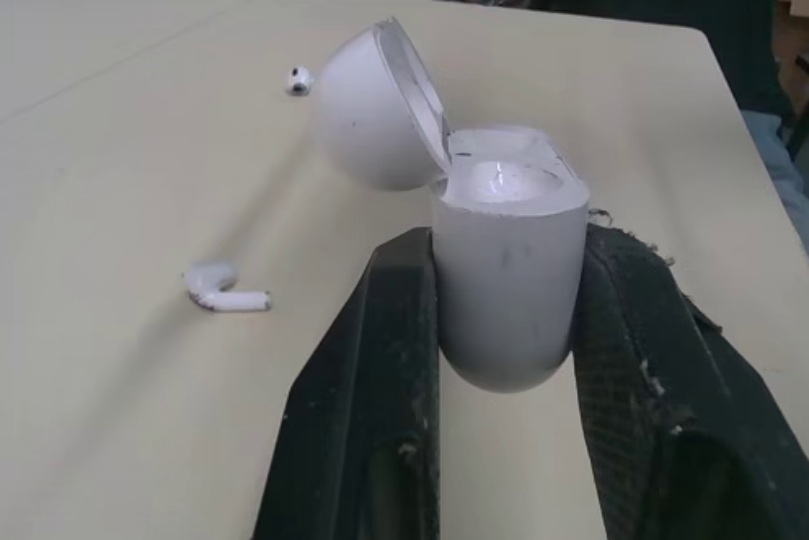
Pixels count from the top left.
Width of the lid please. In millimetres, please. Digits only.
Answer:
17
